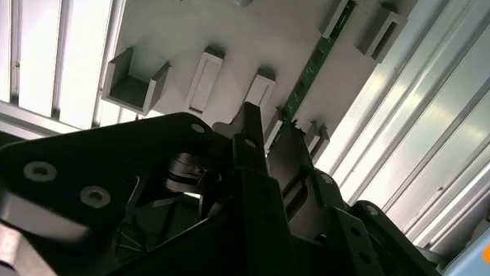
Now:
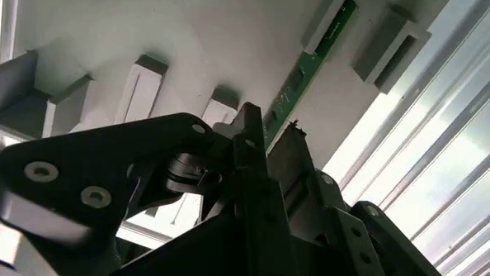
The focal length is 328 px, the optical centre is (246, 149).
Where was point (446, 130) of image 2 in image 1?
[429, 91]
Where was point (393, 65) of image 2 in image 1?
[384, 43]
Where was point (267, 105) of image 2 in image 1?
[296, 77]
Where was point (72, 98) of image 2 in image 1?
[161, 79]
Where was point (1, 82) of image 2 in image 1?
[117, 68]
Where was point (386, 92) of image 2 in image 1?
[381, 62]
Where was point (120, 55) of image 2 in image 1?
[191, 47]
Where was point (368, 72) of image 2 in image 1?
[366, 48]
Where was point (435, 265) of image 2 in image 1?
[431, 204]
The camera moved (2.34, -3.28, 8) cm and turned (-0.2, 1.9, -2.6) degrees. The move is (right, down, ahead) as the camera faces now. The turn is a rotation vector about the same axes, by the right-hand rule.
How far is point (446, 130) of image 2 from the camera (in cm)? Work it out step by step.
Same point in image 1: (429, 91)
Lens distortion: small
Without the rotation = (429, 91) rotated by (0.2, -1.9, 2.6) degrees = (417, 99)
Parallax in y = 99 - 130 = -31 px
Pixels from centre = 99 - 149 = -50 px
Depth = (focal length * move down - pixels from centre * move ahead) / parallax = (328 * (-3.28) - (-50) * 8) / (-31) = (-1075.84 - (-400)) / (-31) = -675.84 / (-31) = 21.8 cm
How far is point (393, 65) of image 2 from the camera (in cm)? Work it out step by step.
Same point in image 1: (384, 43)
Lens distortion: small
Without the rotation = (384, 43) rotated by (0.2, -1.9, 2.6) degrees = (376, 49)
Parallax in x = 376 - 393 = -17 px
Pixels from centre = 376 - 246 = 130 px
Depth = (focal length * move right - pixels from centre * move ahead) / parallax = (328 * 2.34 - 130 * 8) / (-17) = (767.52 - 1040) / (-17) = -272.48 / (-17) = 16.0 cm
